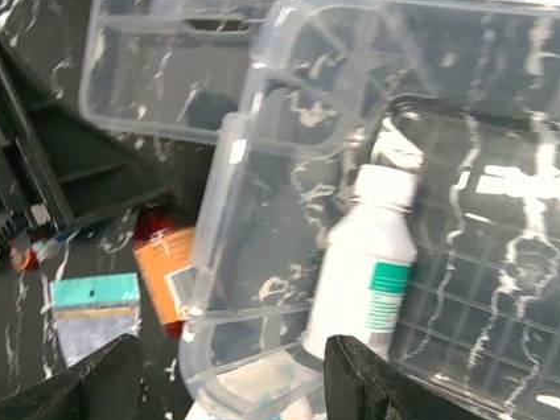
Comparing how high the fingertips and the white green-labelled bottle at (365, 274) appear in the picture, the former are lower.
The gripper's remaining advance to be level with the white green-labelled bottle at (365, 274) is 80 mm.
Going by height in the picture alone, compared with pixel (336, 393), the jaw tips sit higher.
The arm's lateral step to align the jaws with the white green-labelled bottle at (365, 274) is 60 mm to the right.
